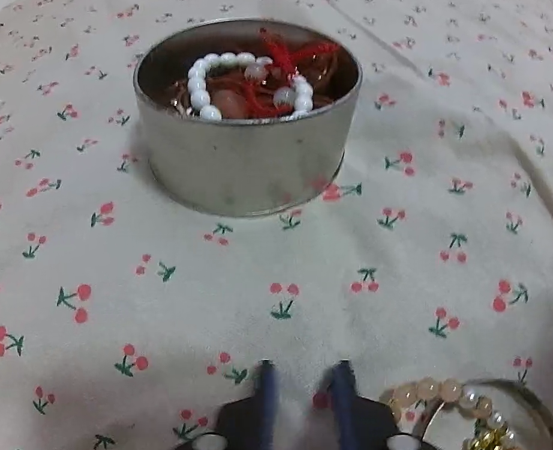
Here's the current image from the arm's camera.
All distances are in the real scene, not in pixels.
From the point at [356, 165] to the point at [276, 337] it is 0.092 meters.
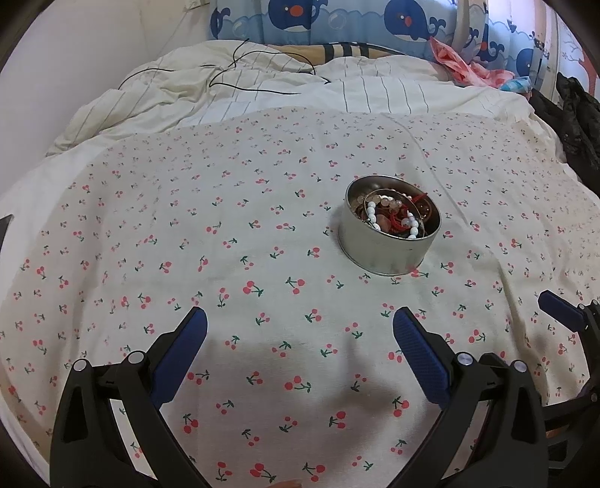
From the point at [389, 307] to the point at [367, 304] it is 0.020 meters.
